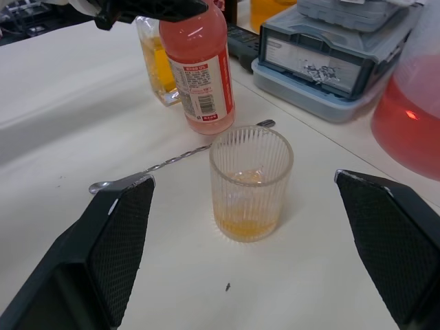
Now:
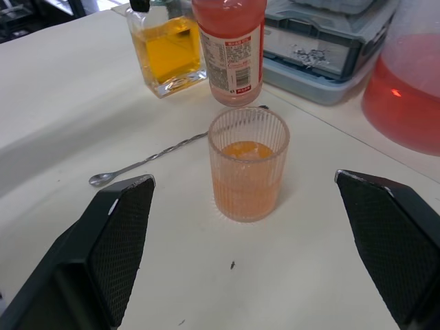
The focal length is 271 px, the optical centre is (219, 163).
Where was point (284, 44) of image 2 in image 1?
[295, 58]
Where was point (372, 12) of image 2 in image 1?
[386, 31]
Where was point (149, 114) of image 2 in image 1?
[154, 122]
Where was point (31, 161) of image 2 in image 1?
[33, 165]
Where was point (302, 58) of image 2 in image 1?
[312, 73]
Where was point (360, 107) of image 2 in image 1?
[369, 127]
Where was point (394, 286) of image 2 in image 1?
on the gripper
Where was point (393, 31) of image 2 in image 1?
[407, 52]
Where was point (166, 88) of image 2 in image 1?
[173, 96]
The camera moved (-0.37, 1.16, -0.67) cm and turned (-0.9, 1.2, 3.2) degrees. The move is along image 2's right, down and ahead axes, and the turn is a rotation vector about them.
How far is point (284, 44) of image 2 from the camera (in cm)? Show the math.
In image 1: (295, 58)
Lens distortion: small
Corrected for the turn = (295, 58) rotated by (0.9, -1.2, -3.2) degrees = (283, 50)
Parallax in y = 50 − 44 = 6 px, too small to triangulate
Estimated depth ≈ 38.3 cm
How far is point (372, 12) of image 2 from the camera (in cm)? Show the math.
In image 1: (386, 31)
Lens distortion: small
Corrected for the turn = (386, 31) rotated by (0.9, -1.2, -3.2) degrees = (372, 18)
Parallax in y = 18 − 12 = 6 px, too small to triangulate
Estimated depth ≈ 35.8 cm
